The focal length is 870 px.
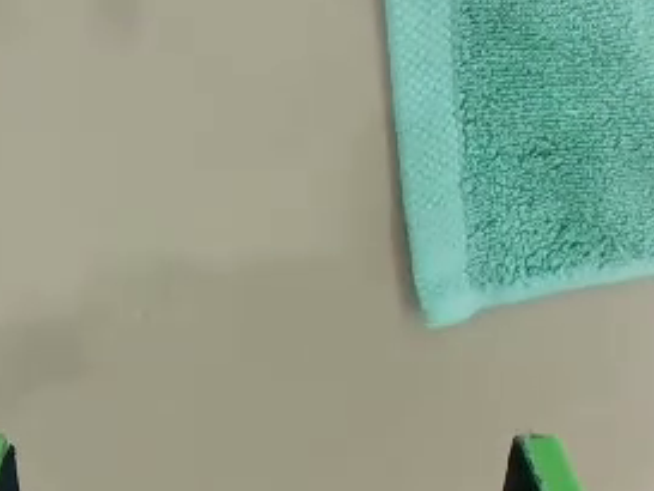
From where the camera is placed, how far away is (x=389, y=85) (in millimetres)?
218

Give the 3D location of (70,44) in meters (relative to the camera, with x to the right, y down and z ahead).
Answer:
(-0.060, -0.048, 0.195)

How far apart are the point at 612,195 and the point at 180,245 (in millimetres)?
126

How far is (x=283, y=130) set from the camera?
0.711 ft

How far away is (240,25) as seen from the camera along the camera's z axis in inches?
7.97

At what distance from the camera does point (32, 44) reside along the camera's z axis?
193mm

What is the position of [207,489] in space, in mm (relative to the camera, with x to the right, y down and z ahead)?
(-37, 77, 264)

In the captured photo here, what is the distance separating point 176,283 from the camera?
0.23 m

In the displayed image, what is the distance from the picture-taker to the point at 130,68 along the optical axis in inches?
7.91

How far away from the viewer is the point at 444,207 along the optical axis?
0.24m

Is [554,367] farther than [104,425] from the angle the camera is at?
Yes

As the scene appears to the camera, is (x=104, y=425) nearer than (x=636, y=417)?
Yes

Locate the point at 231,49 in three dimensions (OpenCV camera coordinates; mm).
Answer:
(-23, -47, 205)

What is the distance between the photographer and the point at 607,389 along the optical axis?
28.4 centimetres

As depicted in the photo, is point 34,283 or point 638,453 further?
point 638,453

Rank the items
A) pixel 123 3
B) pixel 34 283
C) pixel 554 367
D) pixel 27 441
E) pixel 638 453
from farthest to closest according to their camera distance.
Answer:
pixel 638 453 → pixel 554 367 → pixel 27 441 → pixel 34 283 → pixel 123 3

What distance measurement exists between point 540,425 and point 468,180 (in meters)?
0.10

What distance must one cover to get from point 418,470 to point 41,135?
16.2cm

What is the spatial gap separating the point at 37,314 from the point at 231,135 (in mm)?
72

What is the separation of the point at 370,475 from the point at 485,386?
47mm

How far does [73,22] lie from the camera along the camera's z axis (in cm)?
19.3

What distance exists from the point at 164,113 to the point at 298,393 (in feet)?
0.31

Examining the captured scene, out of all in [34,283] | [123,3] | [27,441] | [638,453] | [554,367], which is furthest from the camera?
[638,453]
